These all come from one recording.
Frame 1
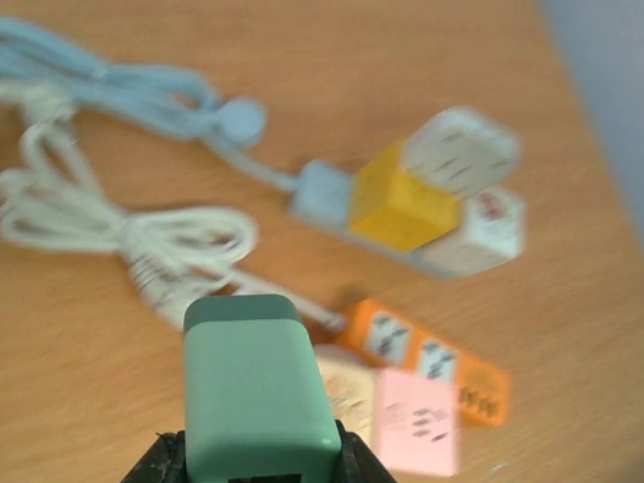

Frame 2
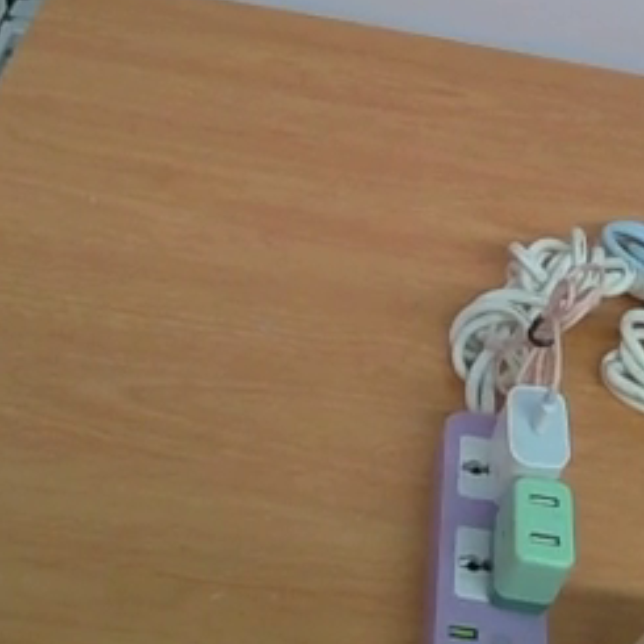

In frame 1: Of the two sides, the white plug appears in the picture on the right.
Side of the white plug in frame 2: right.
